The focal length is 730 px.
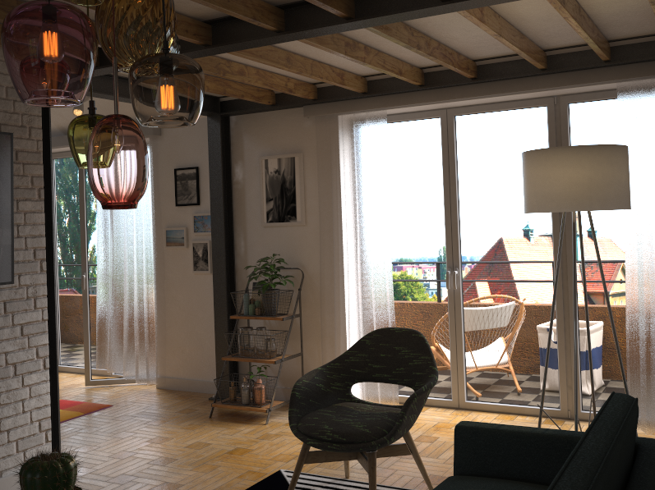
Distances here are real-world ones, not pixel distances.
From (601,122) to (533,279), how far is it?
3.87 ft

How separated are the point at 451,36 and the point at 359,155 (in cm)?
145

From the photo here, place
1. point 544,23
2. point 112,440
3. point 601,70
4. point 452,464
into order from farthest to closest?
point 112,440 > point 601,70 > point 452,464 > point 544,23

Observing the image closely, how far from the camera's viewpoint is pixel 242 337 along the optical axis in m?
5.62

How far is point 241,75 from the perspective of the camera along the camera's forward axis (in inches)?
185

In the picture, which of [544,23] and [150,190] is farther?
[150,190]

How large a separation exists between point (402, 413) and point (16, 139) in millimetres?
2647

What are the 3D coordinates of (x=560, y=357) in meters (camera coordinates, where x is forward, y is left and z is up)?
(5.08, -1.62, -0.78)

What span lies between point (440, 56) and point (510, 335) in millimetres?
2120

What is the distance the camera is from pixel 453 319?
215 inches

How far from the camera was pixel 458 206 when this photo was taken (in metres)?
5.40

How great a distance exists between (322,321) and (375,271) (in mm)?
616

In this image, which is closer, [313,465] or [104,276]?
[313,465]

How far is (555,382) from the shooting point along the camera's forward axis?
5.11m

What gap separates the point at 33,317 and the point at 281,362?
1863 millimetres

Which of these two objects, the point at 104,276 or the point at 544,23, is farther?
the point at 104,276

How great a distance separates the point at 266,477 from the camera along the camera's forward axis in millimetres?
4208

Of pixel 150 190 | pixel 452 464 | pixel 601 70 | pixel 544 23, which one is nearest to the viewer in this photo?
pixel 544 23

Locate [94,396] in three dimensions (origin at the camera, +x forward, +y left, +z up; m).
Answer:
(6.41, 2.00, -1.31)

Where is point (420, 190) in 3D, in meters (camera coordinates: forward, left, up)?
(5.55, -0.71, 0.42)

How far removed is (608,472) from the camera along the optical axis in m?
1.98

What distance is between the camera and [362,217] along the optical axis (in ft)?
17.9

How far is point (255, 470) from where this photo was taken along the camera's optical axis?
4.32 metres
